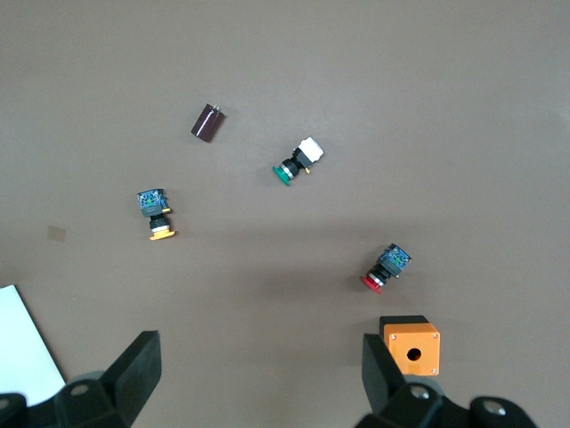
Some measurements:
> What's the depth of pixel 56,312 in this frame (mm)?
approximately 593mm
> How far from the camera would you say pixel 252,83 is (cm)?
approximately 53.3cm
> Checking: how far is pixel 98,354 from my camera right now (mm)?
approximately 601mm
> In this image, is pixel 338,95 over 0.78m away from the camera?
no
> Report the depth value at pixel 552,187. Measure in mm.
approximately 544mm
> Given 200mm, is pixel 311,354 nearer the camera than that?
no
